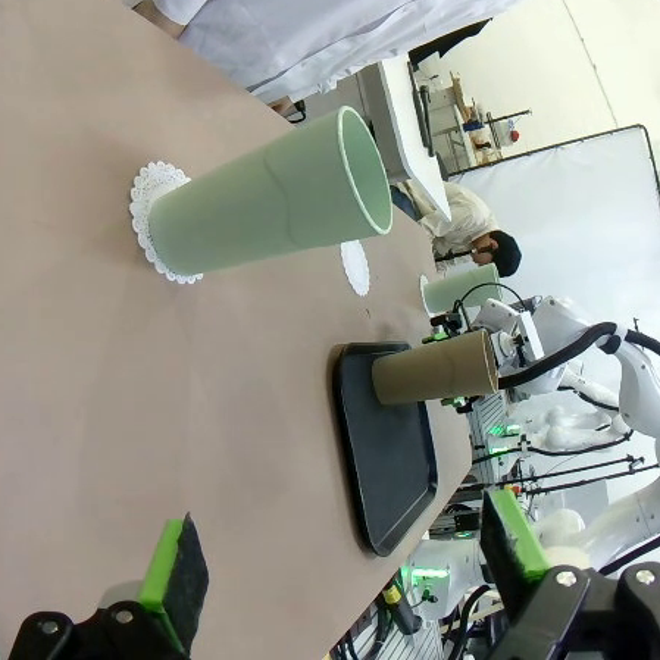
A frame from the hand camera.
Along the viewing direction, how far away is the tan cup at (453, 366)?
~66.0 cm

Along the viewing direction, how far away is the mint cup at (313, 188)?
~30.6 cm

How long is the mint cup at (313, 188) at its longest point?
~17.2 cm

